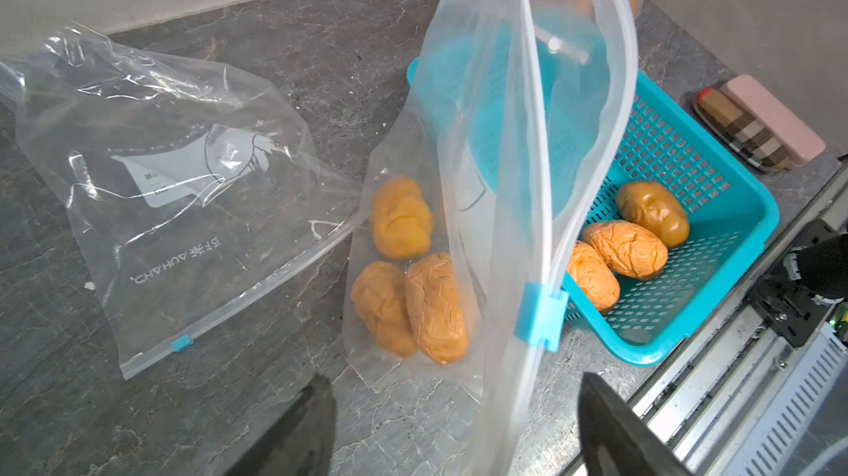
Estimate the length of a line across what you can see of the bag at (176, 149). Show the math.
Actual size: about 30.0 cm
Edge pixels: (125, 46), (252, 302)
Size in pixels = sqrt((252 - 125)^2 + (302 - 46)^2) = 286 px
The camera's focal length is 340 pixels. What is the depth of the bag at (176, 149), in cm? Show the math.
Depth = focal length * actual size / size in pixels = 340 * 30.0 / 286 = 35.7 cm
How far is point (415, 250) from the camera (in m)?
0.30
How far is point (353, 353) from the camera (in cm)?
32.5
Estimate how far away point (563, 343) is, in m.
0.36
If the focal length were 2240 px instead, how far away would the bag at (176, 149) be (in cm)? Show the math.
Depth = focal length * actual size / size in pixels = 2240 * 30.0 / 286 = 235.0 cm
